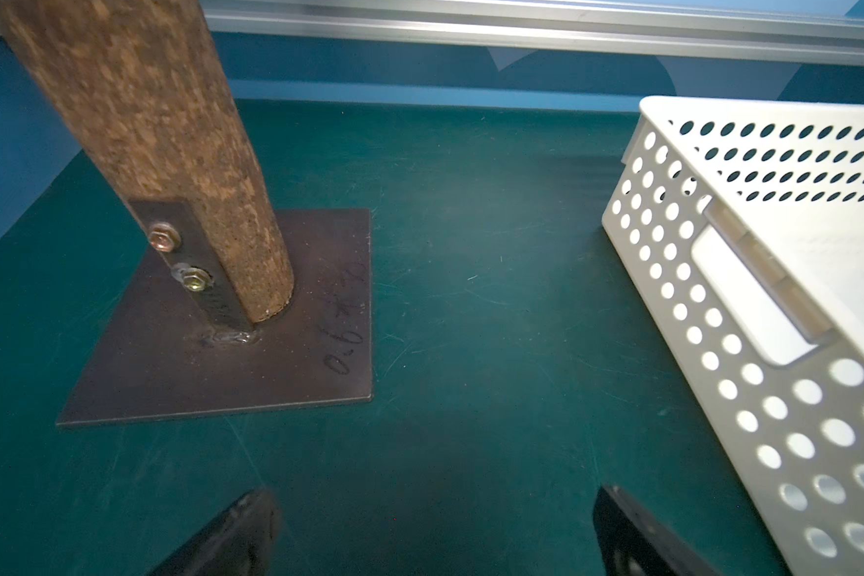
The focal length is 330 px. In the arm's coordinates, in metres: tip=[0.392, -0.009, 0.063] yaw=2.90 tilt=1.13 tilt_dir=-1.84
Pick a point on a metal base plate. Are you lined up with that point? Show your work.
Metal base plate: pixel (160, 372)
Spot straight below the gripper: (430, 522)
Offset right in the picture ≈ -0.134 m
Offset up in the picture ≈ 0.058 m
Picture right, in the arm's axes = (cos(yaw), sin(yaw)) = (cos(2.90), sin(2.90)) = (-0.971, 0.239)
Picture up, in the arm's axes = (-sin(yaw), cos(yaw)) = (-0.239, -0.971)
Move = offset right × picture right + offset up × picture up = -0.134 × (-0.971, 0.239) + 0.058 × (-0.239, -0.971) = (0.116, -0.088) m
Target = tip + move = (0.392, -0.009) + (0.116, -0.088) = (0.508, -0.097) m
Distance to move = √(0.116² + (-0.088)²) = 0.146 m
Lined up (within 0.02 m)? 0.146 ≥ 0.02, so no
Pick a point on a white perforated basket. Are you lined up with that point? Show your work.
White perforated basket: pixel (805, 405)
Spot straight below the gripper: (430, 522)
Offset right in the picture ≈ 0.135 m
Offset up in the picture ≈ 0.029 m
Picture right, in the arm's axes = (cos(yaw), sin(yaw)) = (cos(2.90), sin(2.90)) = (-0.971, 0.239)
Picture up, in the arm's axes = (-sin(yaw), cos(yaw)) = (-0.239, -0.971)
Move = offset right × picture right + offset up × picture up = 0.135 × (-0.971, 0.239) + 0.029 × (-0.239, -0.971) = (-0.138, 0.004) m
Target = tip + move = (0.392, -0.009) + (-0.138, 0.004) = (0.254, -0.005) m
Distance to move = √((-0.138)² + 0.004²) = 0.138 m
Lined up (within 0.02 m)? 0.138 ≥ 0.02, so no
